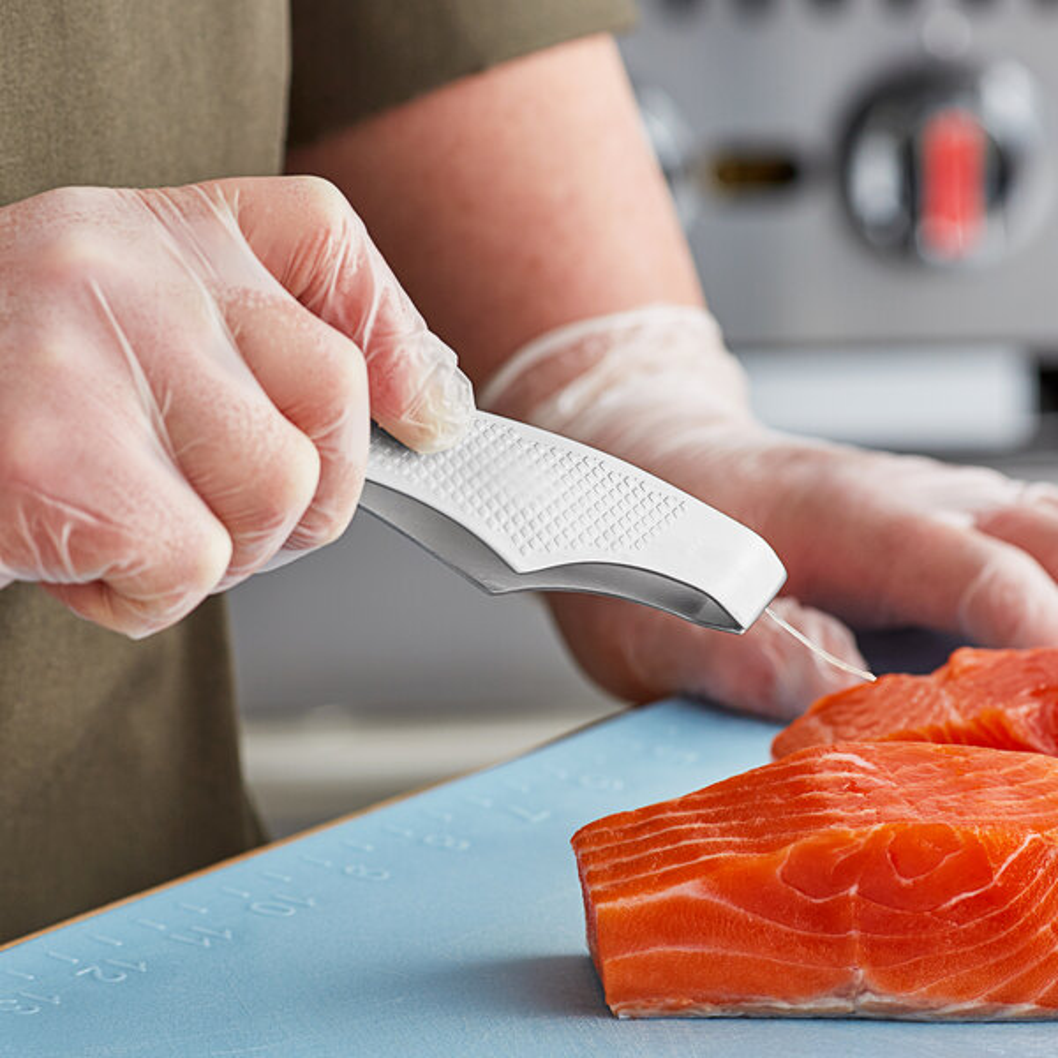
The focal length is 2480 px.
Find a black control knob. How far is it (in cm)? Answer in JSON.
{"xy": [947, 163], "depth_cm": 69.5}
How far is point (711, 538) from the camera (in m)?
0.35
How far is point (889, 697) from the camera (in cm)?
41.4
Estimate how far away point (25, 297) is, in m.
0.32
